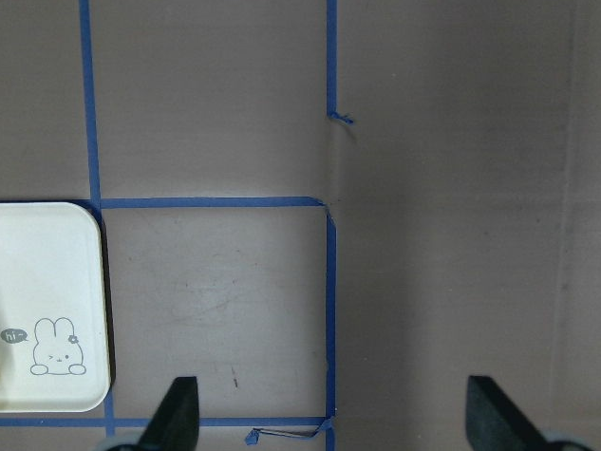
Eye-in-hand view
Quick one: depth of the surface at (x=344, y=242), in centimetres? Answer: 45.5
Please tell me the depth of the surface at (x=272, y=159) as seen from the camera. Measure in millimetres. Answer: 445
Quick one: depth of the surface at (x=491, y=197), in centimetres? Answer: 44.9
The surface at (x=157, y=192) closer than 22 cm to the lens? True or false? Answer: false
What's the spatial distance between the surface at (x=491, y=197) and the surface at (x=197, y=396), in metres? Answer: 0.391
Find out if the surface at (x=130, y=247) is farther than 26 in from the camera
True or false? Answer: false
